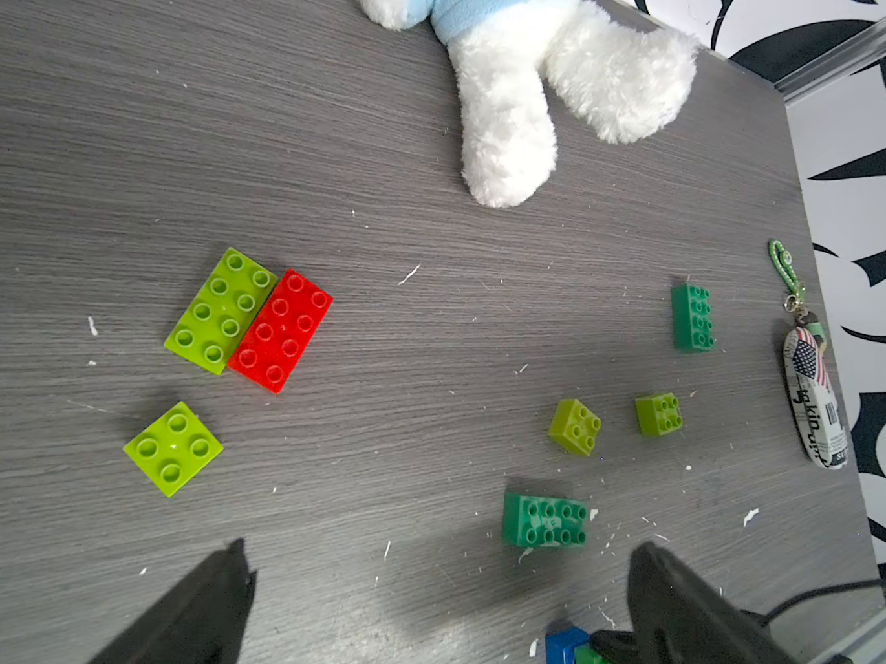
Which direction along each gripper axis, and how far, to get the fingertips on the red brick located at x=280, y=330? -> left by 87 mm, down by 24 mm, forward by 160 mm
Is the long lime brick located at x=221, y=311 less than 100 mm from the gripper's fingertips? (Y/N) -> N
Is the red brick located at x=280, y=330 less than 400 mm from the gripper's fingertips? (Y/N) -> Y
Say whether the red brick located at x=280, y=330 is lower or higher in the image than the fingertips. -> higher
